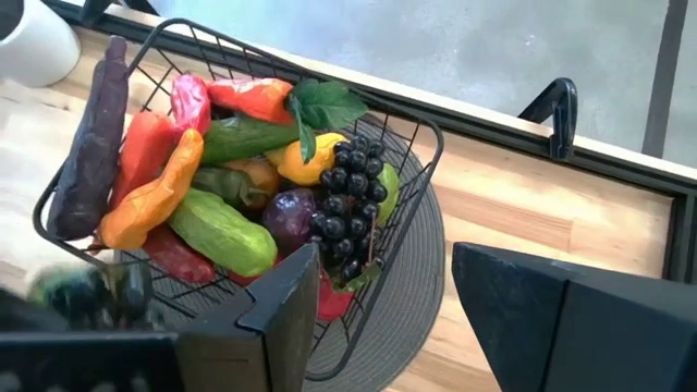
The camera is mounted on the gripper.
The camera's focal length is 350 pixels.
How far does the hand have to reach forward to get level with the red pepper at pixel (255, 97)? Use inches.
9 inches
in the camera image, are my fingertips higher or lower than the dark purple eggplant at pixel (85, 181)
lower
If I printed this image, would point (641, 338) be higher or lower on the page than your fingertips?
lower
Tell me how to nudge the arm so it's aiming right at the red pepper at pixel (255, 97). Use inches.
4 inches left, 1 inch up
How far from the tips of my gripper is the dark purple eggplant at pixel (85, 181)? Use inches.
11 inches
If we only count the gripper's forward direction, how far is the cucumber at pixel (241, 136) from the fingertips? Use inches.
9 inches
